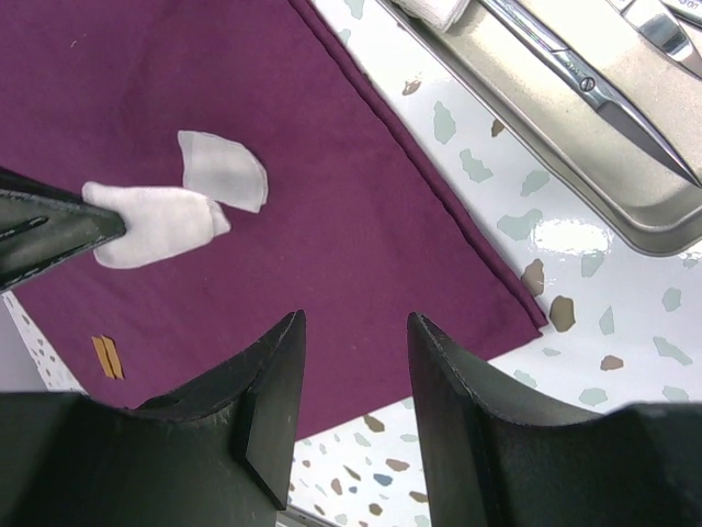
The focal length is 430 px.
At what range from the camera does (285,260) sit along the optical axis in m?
0.303

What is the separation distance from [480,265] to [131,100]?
0.924 feet

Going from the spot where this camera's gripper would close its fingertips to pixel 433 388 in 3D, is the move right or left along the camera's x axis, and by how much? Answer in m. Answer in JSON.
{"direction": "right", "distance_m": 0.019}

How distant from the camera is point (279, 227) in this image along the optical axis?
29.4 cm

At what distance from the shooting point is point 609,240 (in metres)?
0.196

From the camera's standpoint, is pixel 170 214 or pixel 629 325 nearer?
pixel 629 325

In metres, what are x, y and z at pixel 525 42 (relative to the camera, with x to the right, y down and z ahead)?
(0.069, -0.094, 0.177)

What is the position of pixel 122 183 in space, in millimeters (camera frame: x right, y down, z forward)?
(-204, -74, 368)

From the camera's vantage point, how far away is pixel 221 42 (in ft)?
0.843

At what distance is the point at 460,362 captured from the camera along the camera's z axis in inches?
3.84

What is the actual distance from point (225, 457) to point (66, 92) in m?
0.413

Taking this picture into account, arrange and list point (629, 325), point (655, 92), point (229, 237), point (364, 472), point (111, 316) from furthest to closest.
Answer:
point (111, 316), point (364, 472), point (229, 237), point (629, 325), point (655, 92)

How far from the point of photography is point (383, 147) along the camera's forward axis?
229 mm

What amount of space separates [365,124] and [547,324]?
0.466 feet

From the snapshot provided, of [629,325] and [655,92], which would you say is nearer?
[655,92]

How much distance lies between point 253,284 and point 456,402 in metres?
0.271

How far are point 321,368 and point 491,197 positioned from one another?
7.26 inches

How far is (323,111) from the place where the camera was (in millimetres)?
240

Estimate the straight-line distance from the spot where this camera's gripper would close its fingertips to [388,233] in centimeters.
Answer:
10.9

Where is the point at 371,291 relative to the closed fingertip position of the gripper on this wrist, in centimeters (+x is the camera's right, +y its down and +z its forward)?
(0.9, -0.5, 12.5)

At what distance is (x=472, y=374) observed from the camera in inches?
3.57

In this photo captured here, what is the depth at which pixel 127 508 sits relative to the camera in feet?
0.140

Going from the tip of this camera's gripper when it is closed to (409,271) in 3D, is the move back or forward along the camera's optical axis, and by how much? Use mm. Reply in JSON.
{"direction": "forward", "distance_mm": 103}

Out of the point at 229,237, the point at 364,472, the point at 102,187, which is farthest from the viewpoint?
the point at 364,472

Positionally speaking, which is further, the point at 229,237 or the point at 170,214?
the point at 229,237

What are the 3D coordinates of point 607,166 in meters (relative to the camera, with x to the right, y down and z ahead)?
(0.106, -0.044, 0.183)

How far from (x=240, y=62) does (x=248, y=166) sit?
0.062 metres
